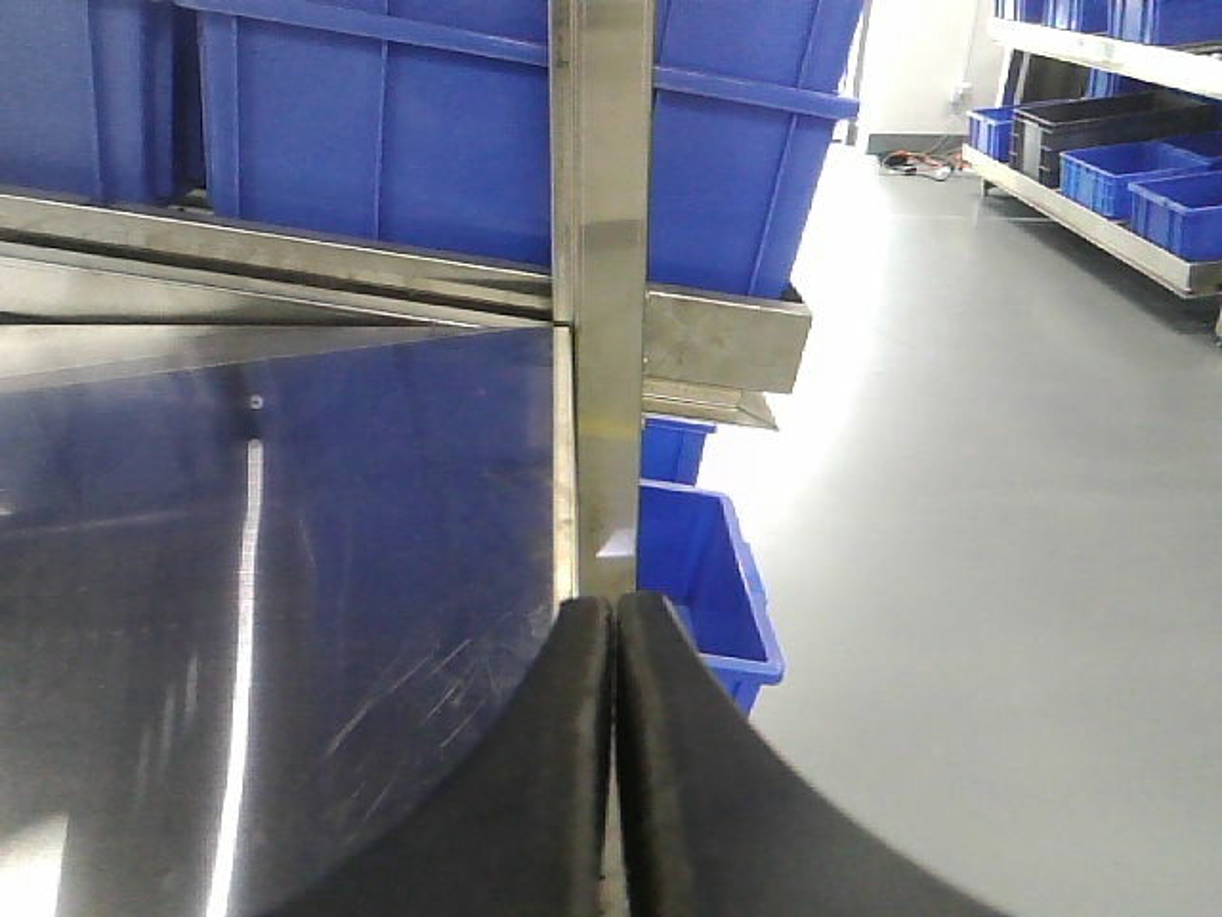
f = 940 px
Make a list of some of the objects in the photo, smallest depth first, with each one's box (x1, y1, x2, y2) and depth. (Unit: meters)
1. metal shelving rack: [0, 0, 810, 598]; 0.666 m
2. blue plastic bin: [0, 0, 174, 203]; 0.670 m
3. blue plastic bin: [181, 0, 859, 298]; 0.688 m
4. blue plastic bin: [638, 481, 785, 713]; 1.293 m

